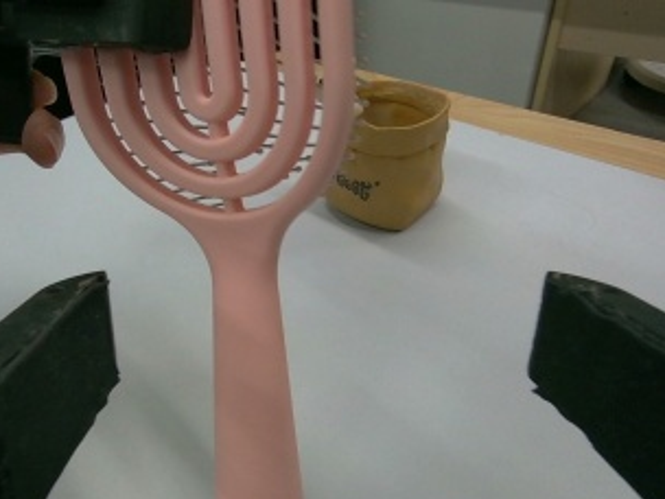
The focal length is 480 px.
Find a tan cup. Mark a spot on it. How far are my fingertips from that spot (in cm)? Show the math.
Where the fingertips would meet: pixel (316, 289), depth: about 11.2 cm
Tan cup: pixel (383, 191), depth: about 30.2 cm
Forward = object depth - fingertip depth = 30.2 - 11.2 = 19.0 cm
Right of the fingertips: about 5.8 cm
Down from the fingertips: about -5.1 cm
Straight-line distance = sqrt(forward^2 + right^2 + down^2) = sqrt(19.0^2 + 5.8^2 + (-5.1)^2) = 20.5 cm
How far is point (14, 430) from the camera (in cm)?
6.2
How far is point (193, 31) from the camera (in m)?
0.116
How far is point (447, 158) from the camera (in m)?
0.385
